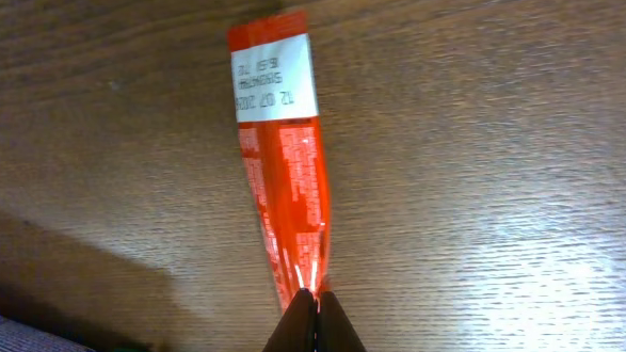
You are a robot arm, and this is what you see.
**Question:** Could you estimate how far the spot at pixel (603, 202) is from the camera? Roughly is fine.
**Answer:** 12 cm.

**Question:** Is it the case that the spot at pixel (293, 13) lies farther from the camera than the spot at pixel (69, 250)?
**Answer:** No.

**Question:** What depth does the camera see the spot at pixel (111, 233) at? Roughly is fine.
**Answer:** 16 cm.

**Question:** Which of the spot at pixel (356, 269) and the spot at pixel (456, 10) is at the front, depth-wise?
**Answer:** The spot at pixel (456, 10).

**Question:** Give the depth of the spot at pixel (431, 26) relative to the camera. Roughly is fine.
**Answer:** 12 cm.

